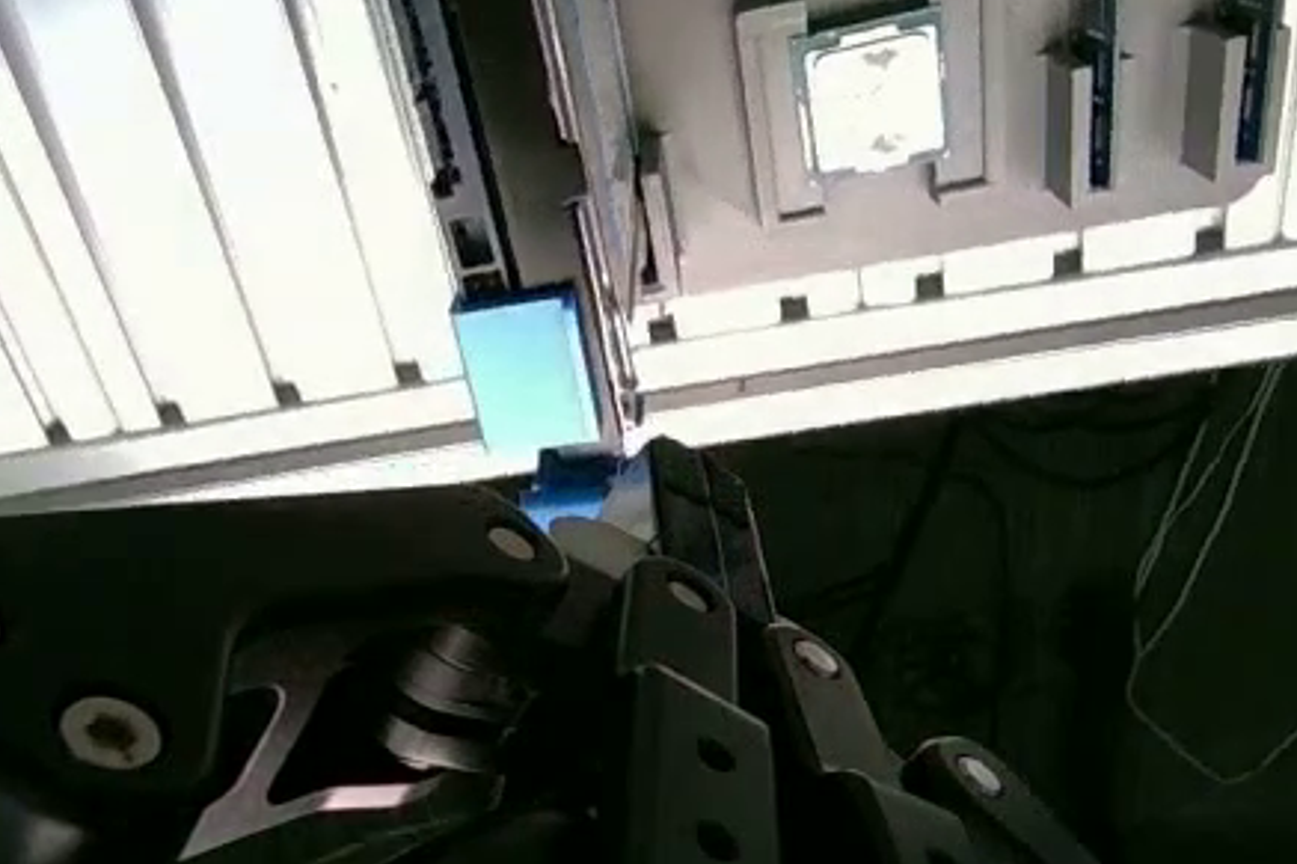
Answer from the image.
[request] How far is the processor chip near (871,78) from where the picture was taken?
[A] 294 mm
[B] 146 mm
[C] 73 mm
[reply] A
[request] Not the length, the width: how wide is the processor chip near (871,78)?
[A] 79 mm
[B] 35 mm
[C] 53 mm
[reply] B
